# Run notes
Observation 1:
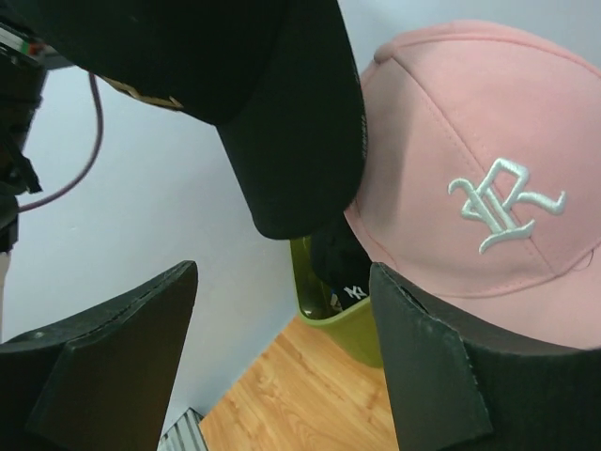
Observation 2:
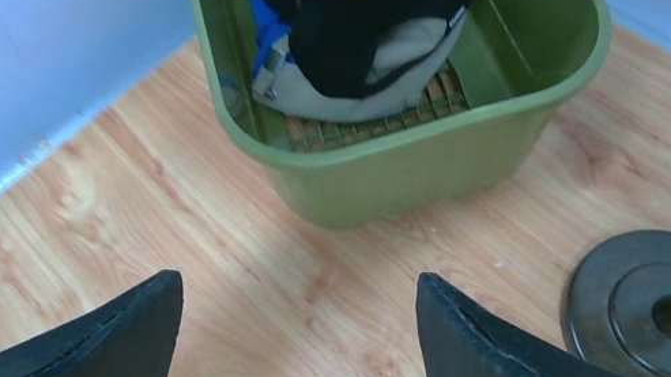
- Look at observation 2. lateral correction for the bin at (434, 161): 89 millimeters to the right
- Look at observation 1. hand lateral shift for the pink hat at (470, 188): 89 millimeters to the right
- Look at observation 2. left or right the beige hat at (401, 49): right
